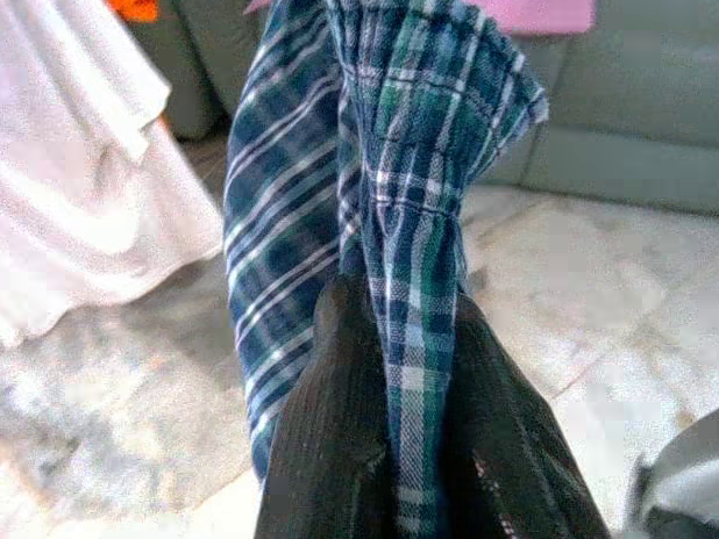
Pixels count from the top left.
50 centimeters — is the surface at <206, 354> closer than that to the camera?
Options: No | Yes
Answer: No
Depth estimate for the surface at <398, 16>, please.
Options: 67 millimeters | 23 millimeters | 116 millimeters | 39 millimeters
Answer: 67 millimeters
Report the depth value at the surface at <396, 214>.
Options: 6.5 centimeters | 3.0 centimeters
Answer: 6.5 centimeters
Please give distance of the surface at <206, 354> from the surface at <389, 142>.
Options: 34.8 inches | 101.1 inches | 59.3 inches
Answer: 34.8 inches
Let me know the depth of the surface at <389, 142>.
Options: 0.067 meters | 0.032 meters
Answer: 0.067 meters
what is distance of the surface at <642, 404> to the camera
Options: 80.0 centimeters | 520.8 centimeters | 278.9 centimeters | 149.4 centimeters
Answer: 80.0 centimeters
